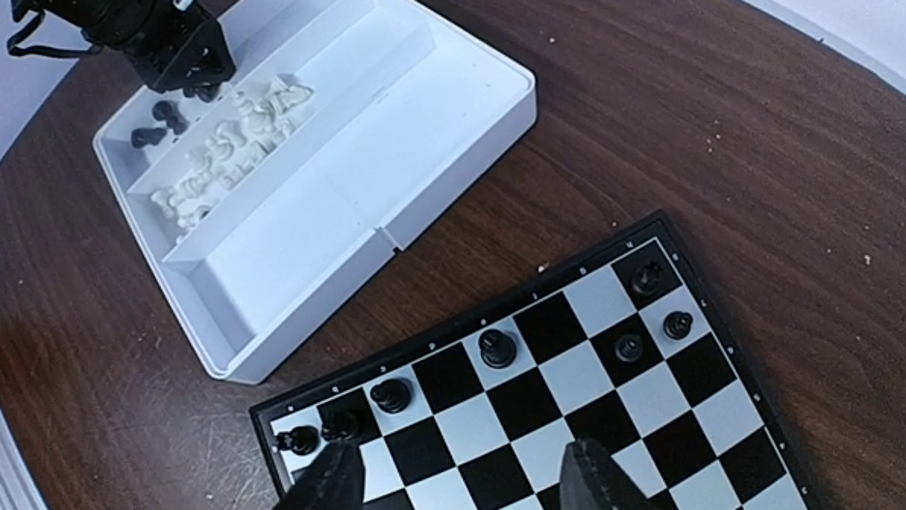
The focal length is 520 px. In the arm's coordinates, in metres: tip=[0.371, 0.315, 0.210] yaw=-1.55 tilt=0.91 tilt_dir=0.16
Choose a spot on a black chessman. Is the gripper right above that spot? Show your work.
Black chessman: at (498, 349)
Spot straight below the gripper: (521, 452)
Offset right in the image ≈ -0.010 m
Offset up in the image ≈ 0.056 m
Image right, in the arm's axes = (cos(yaw), sin(yaw)) = (cos(-1.55), sin(-1.55)) = (0.021, -1.000)
Image up, in the arm's axes = (-sin(yaw), cos(yaw)) = (1.000, 0.021)
Move = offset right × image right + offset up × image up = -0.010 × (0.021, -1.000) + 0.056 × (1.000, 0.021) = (0.056, 0.011) m
Goal = tip + move = (0.371, 0.315) + (0.056, 0.011) = (0.427, 0.326) m
Distance to move = √(0.056² + 0.011²) = 0.057 m
Lined up (within 0.02 m)? 0.057 ≥ 0.02, so no
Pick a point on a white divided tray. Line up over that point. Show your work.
White divided tray: at (413, 107)
Spot straight below the gripper: (521, 452)
Offset right in the image ≈ -0.063 m
Offset up in the image ≈ 0.233 m
Image right, in the arm's axes = (cos(yaw), sin(yaw)) = (cos(-1.55), sin(-1.55)) = (0.021, -1.000)
Image up, in the arm's axes = (-sin(yaw), cos(yaw)) = (1.000, 0.021)
Move = offset right × image right + offset up × image up = -0.063 × (0.021, -1.000) + 0.233 × (1.000, 0.021) = (0.232, 0.068) m
Goal = tip + move = (0.371, 0.315) + (0.232, 0.068) = (0.603, 0.383) m
Distance to move = √(0.232² + 0.068²) = 0.242 m
Already lined up (within 0.02 m)? 0.242 ≥ 0.02, so no
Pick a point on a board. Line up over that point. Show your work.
Board: at (465, 463)
Spot straight below the gripper: (521, 452)
Offset right in the image ≈ -0.030 m
Offset up in the image ≈ -0.005 m
Image right, in the arm's axes = (cos(yaw), sin(yaw)) = (cos(-1.55), sin(-1.55)) = (0.021, -1.000)
Image up, in the arm's axes = (-sin(yaw), cos(yaw)) = (1.000, 0.021)
Move = offset right × image right + offset up × image up = -0.030 × (0.021, -1.000) + (-0.005) × (1.000, 0.021) = (-0.006, 0.030) m
Goal = tip + move = (0.371, 0.315) + (-0.006, 0.030) = (0.365, 0.345) m
Distance to move = √((-0.006)² + 0.030²) = 0.031 m
Already lined up (within 0.02 m)? 0.031 ≥ 0.02, so no
